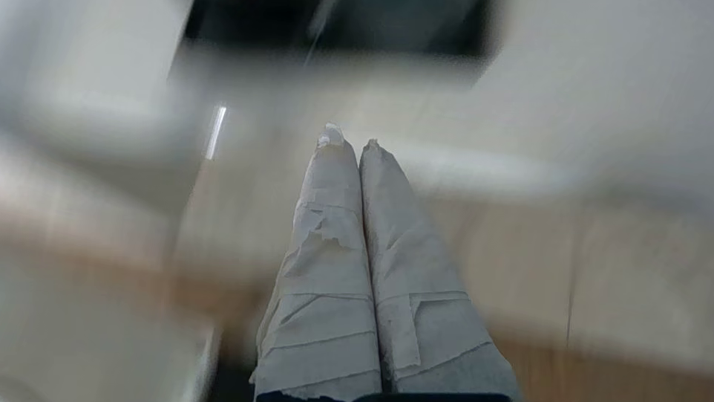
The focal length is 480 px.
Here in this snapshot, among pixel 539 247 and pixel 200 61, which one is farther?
pixel 200 61

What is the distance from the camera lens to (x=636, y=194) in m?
0.380

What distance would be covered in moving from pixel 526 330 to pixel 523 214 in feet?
0.295

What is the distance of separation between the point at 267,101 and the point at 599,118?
0.305m

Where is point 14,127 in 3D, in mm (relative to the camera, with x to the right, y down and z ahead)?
(-450, -96, 586)

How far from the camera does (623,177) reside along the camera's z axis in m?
0.386

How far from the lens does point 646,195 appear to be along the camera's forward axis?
37.8 centimetres

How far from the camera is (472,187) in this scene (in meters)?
0.411

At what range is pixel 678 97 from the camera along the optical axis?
1.299ft

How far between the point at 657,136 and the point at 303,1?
35.1 centimetres

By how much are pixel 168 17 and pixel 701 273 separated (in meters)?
0.589

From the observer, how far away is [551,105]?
0.418 metres

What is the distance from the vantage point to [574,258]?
0.376 m

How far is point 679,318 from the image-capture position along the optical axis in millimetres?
349

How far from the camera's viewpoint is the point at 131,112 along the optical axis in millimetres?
530

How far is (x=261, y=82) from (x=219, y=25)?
97mm

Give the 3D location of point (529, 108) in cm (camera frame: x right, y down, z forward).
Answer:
(14.7, -7.9, 42.2)

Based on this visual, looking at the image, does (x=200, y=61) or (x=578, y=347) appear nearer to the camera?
(x=578, y=347)

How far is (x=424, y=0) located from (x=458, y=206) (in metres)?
0.204

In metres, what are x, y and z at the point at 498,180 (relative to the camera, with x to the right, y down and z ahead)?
(0.117, -0.017, 0.408)
